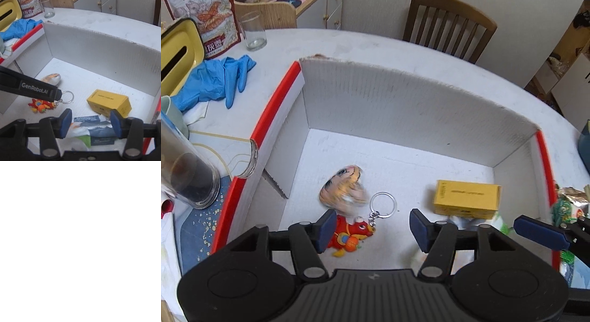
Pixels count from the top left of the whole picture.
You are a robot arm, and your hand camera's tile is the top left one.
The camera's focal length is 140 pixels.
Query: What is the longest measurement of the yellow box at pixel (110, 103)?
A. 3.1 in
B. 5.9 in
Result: A. 3.1 in
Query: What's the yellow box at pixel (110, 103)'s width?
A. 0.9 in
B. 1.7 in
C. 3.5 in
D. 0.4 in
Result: B. 1.7 in
